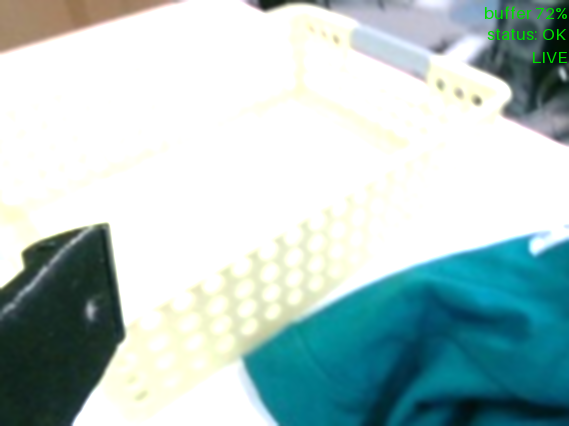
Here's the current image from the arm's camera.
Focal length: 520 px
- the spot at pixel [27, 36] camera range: 193.8cm
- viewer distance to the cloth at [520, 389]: 16.9cm
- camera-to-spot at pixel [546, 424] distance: 15.9cm
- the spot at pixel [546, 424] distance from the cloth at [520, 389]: 1.3cm
